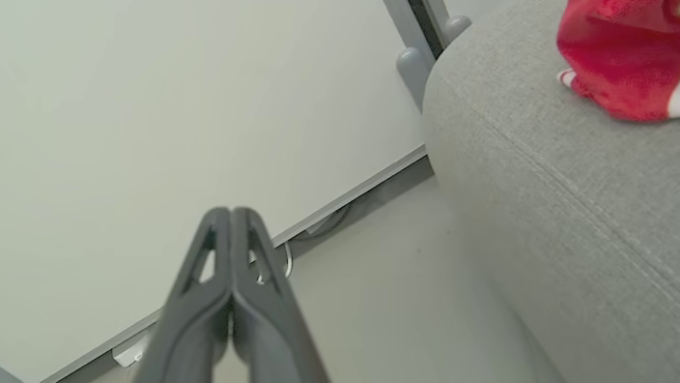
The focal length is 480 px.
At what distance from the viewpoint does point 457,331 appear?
66.7 cm

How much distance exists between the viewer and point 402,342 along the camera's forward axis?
0.688m

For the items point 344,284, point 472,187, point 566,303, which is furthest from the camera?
point 344,284

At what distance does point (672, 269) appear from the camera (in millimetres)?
234

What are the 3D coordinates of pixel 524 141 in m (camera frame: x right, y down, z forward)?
(0.116, -0.032, 0.337)

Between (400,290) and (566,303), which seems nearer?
(566,303)

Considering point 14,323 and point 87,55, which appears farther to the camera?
point 14,323

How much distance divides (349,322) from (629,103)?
0.555 meters

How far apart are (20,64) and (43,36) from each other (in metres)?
0.054

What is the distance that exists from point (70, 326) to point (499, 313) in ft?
2.420

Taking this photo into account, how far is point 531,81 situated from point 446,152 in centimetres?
10.5

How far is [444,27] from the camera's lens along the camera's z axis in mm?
757

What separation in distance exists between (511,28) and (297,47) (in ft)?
1.165

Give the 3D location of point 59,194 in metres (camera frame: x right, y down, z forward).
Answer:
(-0.451, 0.005, 0.693)

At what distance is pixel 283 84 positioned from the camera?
722 millimetres

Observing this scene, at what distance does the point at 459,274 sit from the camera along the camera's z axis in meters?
0.733

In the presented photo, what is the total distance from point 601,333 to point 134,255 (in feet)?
2.345

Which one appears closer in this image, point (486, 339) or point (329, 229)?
point (486, 339)

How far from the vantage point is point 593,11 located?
10.39 inches

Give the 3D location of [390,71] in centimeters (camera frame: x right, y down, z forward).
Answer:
(7.4, -18.5, 76.5)

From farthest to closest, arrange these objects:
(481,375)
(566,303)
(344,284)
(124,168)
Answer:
(344,284) > (124,168) > (481,375) > (566,303)

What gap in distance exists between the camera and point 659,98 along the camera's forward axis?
270 mm

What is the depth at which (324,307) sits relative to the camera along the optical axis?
2.621 feet
